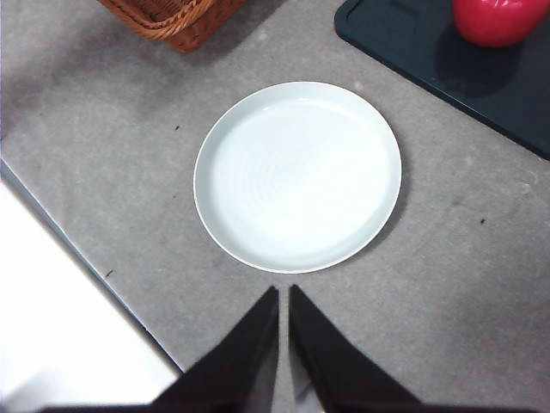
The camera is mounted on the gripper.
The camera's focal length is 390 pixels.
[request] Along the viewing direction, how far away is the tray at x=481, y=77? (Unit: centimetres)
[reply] 36
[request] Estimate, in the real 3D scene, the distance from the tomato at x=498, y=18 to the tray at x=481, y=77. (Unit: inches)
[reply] 2
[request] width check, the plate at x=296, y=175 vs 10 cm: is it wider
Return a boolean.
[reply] true
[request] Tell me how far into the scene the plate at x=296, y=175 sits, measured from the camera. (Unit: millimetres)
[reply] 358
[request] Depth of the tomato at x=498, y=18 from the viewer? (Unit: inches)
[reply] 13
